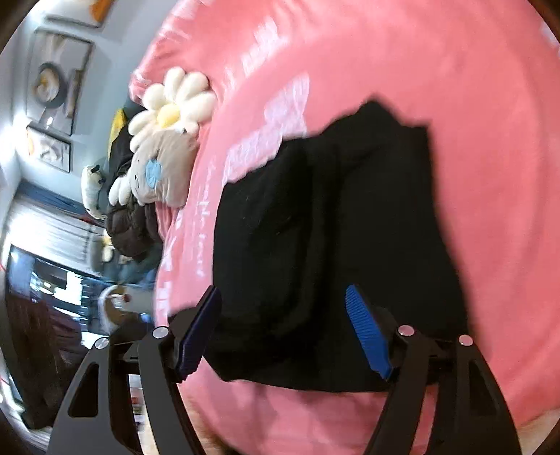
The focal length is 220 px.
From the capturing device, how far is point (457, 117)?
14.0cm

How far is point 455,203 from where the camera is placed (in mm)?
131

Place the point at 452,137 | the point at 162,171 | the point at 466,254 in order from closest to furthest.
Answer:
the point at 466,254
the point at 452,137
the point at 162,171

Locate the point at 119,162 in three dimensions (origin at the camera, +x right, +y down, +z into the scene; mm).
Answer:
(-868, -349, 929)

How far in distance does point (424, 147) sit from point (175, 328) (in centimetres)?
21.5

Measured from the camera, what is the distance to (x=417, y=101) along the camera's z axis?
17.4cm

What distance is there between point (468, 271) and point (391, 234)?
0.069 m

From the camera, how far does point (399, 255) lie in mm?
145

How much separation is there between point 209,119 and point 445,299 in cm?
97.8

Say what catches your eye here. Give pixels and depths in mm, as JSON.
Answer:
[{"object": "dark jacket", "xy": [131, 224], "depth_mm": 946}]

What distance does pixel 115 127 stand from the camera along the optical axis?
1.021 m

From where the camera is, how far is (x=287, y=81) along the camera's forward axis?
361 millimetres

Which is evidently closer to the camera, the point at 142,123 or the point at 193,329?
the point at 193,329

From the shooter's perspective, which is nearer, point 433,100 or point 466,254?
point 466,254

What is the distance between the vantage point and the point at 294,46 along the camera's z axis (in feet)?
1.424

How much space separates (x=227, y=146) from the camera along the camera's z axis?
1.494 ft

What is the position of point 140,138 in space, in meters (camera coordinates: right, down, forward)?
(-0.678, -0.430, 0.856)

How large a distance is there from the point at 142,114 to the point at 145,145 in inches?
14.67
